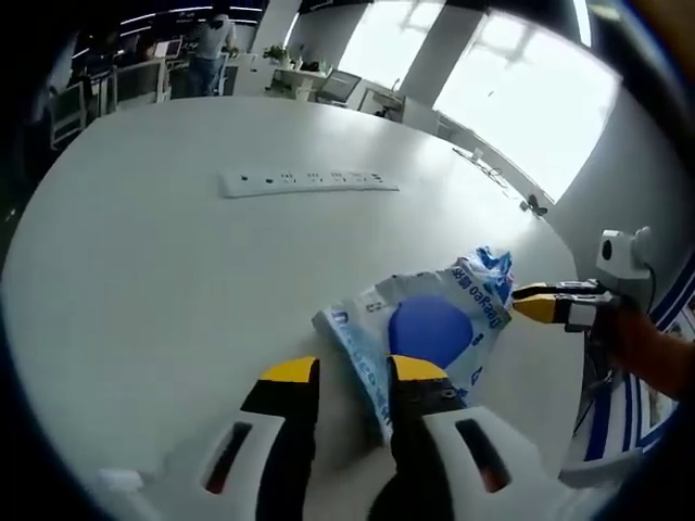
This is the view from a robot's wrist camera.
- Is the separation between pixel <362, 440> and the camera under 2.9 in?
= nope
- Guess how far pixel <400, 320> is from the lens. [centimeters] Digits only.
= 19.3
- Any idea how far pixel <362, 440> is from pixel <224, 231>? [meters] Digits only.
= 0.218
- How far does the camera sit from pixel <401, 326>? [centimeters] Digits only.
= 18.9
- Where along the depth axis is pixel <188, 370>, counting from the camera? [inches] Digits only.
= 4.4
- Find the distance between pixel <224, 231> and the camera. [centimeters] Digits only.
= 20.0
